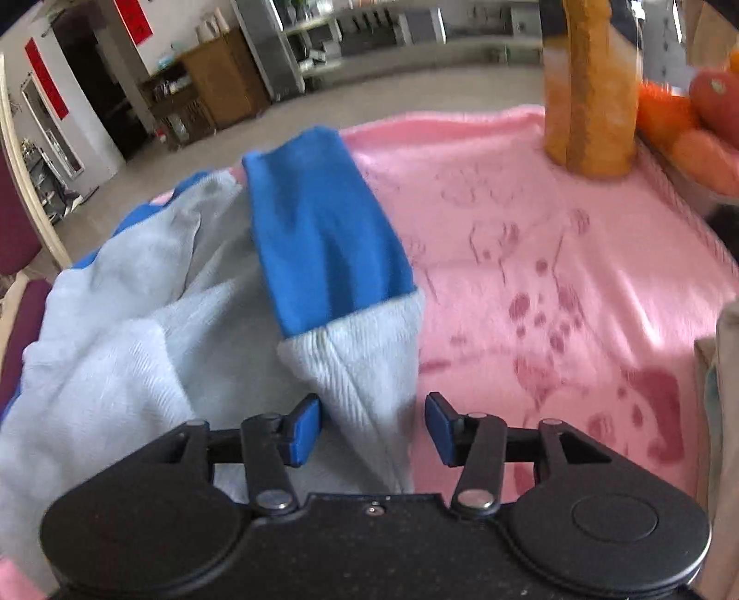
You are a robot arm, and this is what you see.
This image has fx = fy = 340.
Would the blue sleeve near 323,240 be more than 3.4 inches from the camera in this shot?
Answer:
Yep.
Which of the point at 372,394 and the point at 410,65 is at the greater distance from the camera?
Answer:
As for the point at 372,394 and the point at 410,65, the farther away is the point at 410,65.
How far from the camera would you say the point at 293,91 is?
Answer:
The point at 293,91 appears at a camera distance of 68.4 inches.
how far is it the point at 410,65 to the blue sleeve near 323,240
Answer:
The blue sleeve near 323,240 lies at a distance from the point at 410,65 of about 82.1 inches.
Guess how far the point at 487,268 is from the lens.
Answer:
In this image, the depth of the point at 487,268 is roughly 7.1 inches.
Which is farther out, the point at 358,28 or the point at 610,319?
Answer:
Between the point at 358,28 and the point at 610,319, the more distant from the lens is the point at 358,28.
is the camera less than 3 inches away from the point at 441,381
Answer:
Nope.
